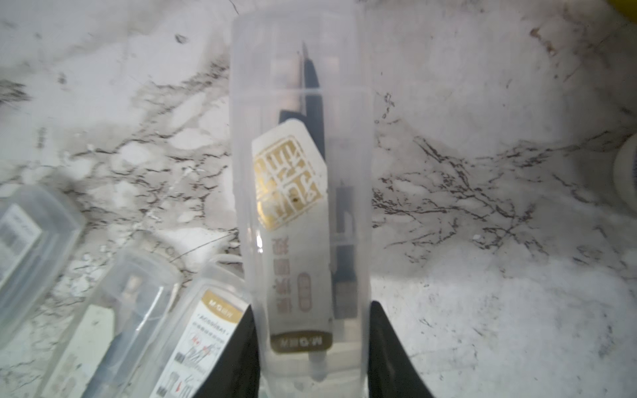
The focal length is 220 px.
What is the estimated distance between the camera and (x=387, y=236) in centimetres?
13.6

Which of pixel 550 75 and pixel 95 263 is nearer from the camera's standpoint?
pixel 550 75

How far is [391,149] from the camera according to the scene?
0.135 m

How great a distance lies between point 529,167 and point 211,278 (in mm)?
197

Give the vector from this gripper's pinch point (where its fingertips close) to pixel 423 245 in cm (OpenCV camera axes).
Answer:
(6.8, -2.1, 4.0)

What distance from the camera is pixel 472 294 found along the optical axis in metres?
0.134

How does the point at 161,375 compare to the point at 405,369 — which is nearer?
the point at 405,369

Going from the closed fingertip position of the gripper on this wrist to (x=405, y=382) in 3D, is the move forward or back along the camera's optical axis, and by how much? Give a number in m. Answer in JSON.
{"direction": "back", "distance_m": 0.037}

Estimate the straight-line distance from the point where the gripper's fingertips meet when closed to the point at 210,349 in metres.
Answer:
0.075

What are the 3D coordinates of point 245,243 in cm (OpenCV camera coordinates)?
(-4.1, 2.9, 14.1)

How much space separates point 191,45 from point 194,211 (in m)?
0.099

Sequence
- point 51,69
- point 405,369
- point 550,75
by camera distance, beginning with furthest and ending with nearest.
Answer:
point 51,69
point 550,75
point 405,369

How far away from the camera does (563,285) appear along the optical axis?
5.12 inches

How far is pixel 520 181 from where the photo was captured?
130 mm

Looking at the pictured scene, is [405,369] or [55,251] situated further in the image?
[55,251]

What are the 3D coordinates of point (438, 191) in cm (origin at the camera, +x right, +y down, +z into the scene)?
(7.7, -0.1, 13.4)

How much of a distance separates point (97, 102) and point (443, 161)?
224 mm

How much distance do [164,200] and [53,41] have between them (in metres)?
0.124

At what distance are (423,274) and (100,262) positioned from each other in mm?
211

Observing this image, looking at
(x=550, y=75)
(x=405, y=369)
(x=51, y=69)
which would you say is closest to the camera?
(x=405, y=369)

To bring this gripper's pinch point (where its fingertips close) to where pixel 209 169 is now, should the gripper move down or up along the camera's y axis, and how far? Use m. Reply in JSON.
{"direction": "up", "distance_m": 0.065}

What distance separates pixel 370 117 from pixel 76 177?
196 millimetres

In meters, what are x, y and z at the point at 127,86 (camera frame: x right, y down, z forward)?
(-0.120, -0.065, 0.145)

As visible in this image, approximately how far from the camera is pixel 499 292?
13.2 centimetres

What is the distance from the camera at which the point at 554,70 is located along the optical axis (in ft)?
0.420

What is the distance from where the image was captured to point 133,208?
0.482 feet

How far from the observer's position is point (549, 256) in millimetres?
130
